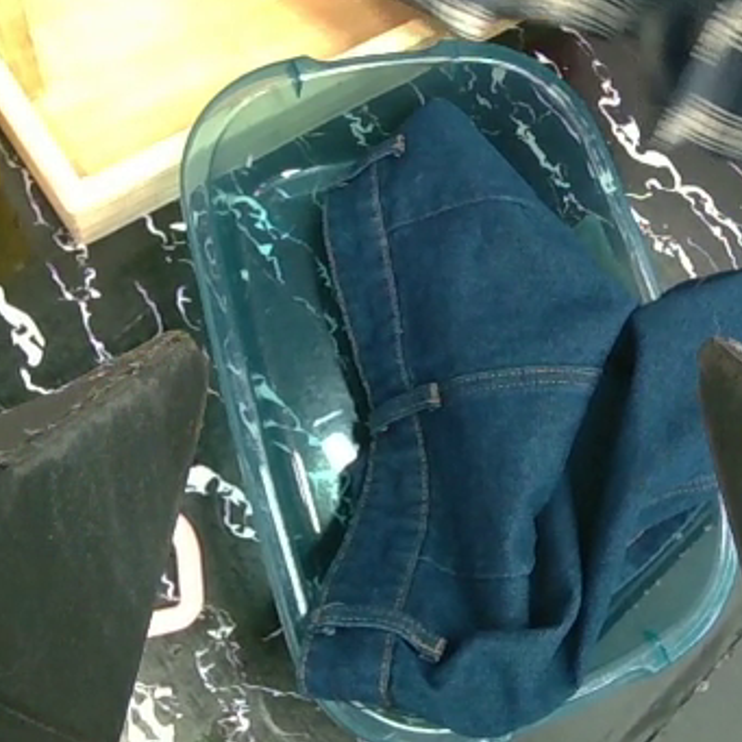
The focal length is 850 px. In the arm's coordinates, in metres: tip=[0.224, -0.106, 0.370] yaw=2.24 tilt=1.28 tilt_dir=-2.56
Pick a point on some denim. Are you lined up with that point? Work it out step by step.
Denim: at (536, 462)
Going straight down, the gripper lands at: (285, 517)
Gap right in the image ~ 0.109 m
Gap up in the image ~ 0.026 m
Image right, in the arm's axes = (cos(yaw), sin(yaw)) = (cos(2.24), sin(2.24)) = (-0.620, 0.784)
Image up, in the arm's axes = (-sin(yaw), cos(yaw)) = (-0.784, -0.620)
Move = gap right * image right + gap up * image up = 0.109 * (-0.620, 0.784) + 0.026 * (-0.784, -0.620) = (-0.088, 0.069) m
New position = tip + move = (0.224, -0.106) + (-0.088, 0.069) = (0.136, -0.037) m
Distance to move = sqrt((-0.088)**2 + 0.069**2) = 0.112 m
Lined up (within 0.02 m)? 0.112 >= 0.02, so no
